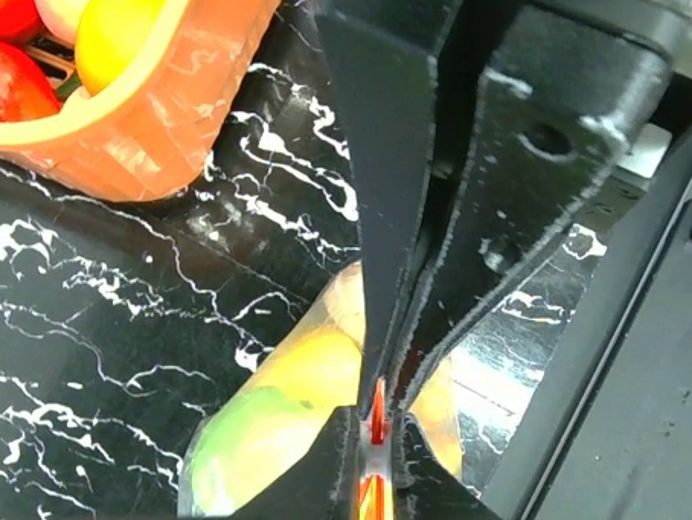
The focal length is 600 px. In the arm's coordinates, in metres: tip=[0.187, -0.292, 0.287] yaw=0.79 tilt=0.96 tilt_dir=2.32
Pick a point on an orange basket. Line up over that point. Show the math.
Orange basket: at (134, 144)
Spot straight below the gripper: (378, 424)
Offset right in the image ≈ -0.123 m
Offset up in the image ≈ 0.138 m
Image right, in the arm's axes = (cos(yaw), sin(yaw)) = (cos(0.79), sin(0.79)) = (0.704, 0.710)
Image up, in the arm's axes = (-sin(yaw), cos(yaw)) = (-0.710, 0.704)
Move = offset right × image right + offset up × image up = -0.123 × (0.704, 0.710) + 0.138 × (-0.710, 0.704) = (-0.185, 0.010) m
Goal = tip + move = (0.187, -0.292) + (-0.185, 0.010) = (0.002, -0.282) m
Distance to move = √((-0.185)² + 0.010²) = 0.185 m
Already lined up (within 0.02 m)? 0.185 ≥ 0.02, so no
